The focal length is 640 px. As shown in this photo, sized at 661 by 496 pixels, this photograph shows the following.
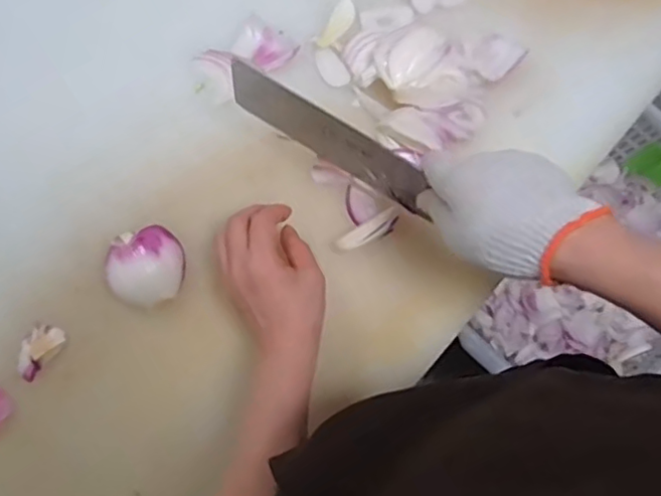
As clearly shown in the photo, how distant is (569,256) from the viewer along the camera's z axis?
1.328 feet

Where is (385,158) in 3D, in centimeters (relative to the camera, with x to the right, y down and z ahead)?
(4.0, -6.6, 47.7)

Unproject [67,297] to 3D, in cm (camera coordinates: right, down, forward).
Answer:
(-22.4, 4.2, 52.3)

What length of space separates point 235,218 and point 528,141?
27.3 cm

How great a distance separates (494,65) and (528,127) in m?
0.062

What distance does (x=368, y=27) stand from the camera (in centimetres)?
57.9

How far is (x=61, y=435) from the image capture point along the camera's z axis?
1.664 ft

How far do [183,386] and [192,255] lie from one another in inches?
4.36

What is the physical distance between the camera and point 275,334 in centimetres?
46.0

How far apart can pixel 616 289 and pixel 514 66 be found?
0.851ft

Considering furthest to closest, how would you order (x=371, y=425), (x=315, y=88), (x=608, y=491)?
(x=315, y=88)
(x=371, y=425)
(x=608, y=491)

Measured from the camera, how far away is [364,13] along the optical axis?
58.3 centimetres

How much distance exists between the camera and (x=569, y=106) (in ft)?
1.931

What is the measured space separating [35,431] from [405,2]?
0.492 metres

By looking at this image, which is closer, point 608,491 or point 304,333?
point 608,491

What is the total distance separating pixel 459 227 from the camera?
16.84 inches

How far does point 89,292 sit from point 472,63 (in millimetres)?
386

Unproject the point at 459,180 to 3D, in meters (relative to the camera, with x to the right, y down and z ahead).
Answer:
(0.083, -0.044, 0.427)

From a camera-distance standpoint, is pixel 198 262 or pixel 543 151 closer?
pixel 198 262

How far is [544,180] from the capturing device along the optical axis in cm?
41.9

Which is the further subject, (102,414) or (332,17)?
(332,17)

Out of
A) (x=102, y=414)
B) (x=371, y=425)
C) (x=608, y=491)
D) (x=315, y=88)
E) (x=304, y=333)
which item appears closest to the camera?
(x=608, y=491)

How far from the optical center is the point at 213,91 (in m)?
0.563
